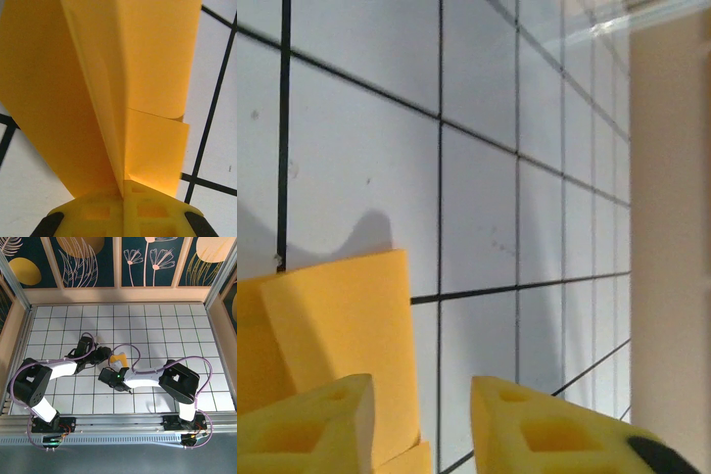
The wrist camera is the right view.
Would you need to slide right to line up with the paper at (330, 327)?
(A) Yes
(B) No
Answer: B
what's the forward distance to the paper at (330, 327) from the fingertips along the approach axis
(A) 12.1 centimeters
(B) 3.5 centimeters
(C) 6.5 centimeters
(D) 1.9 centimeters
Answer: C
